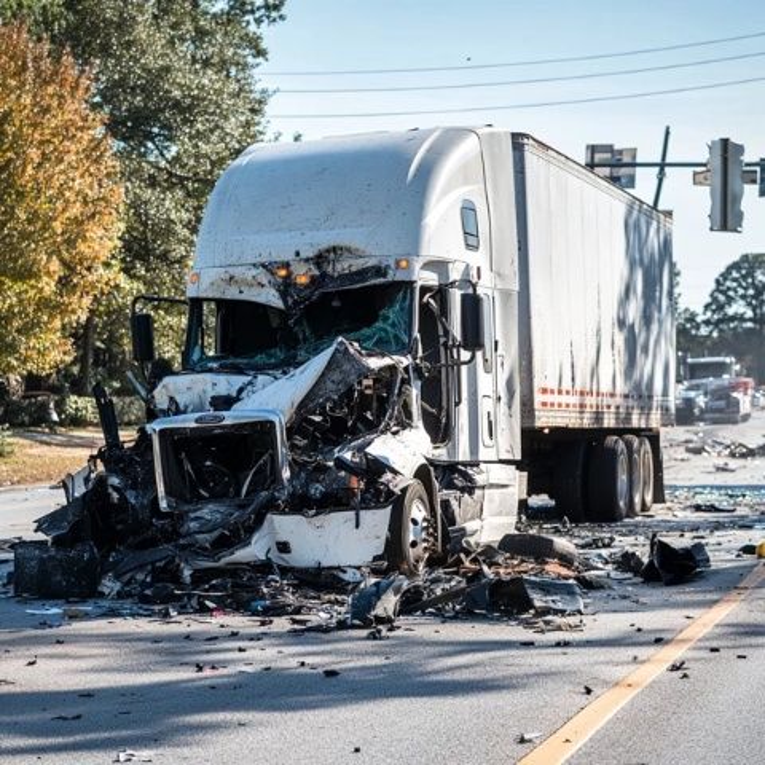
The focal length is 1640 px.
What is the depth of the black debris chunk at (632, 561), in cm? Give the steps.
Opposite edges: (618, 557), (644, 567)
Real size ≈ 24.0 cm
Apparent size = √((644 − 618)² + (567 − 557)²) = 28 px
Depth = focal length × real size ÷ apparent size = 1640 × 24.0 ÷ 28 = 1405.7 cm
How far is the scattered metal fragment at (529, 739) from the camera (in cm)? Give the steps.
Opposite edges: (517, 738), (540, 737)
Real size ≈ 10.0 cm
Apparent size = √((540 − 517)² + (738 − 737)²) = 23 px
Depth = focal length × real size ÷ apparent size = 1640 × 10.0 ÷ 23 = 713.0 cm
